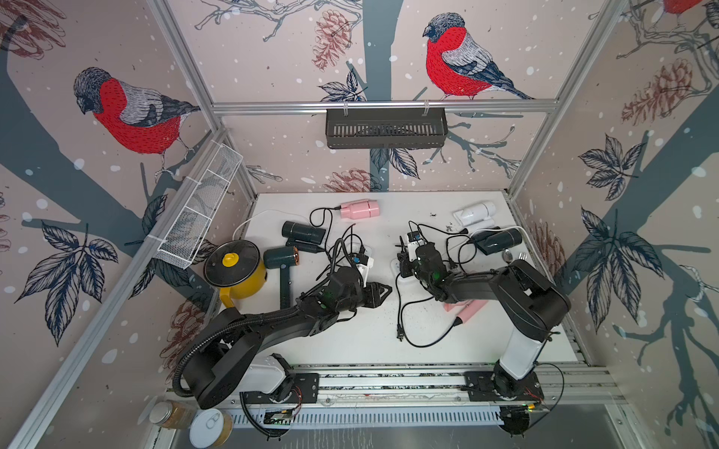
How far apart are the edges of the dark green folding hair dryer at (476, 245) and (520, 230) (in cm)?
17.7
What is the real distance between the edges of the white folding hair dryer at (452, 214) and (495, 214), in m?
0.172
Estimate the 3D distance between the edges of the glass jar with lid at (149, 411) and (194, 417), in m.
0.104
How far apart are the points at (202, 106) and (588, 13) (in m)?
1.199
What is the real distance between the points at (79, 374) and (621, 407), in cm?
122.4
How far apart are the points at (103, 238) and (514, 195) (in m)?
1.424
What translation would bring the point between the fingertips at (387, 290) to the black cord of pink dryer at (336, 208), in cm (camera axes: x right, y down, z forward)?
-19.1, -25.9, 32.5
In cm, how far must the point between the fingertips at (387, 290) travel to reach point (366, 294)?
10.6
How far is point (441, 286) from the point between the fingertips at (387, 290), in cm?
18.2
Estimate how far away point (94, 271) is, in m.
0.570
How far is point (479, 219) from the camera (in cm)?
109.6
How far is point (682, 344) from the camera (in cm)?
57.6
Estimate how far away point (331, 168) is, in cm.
116.8
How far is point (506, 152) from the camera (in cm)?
110.6
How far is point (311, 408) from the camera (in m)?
0.716
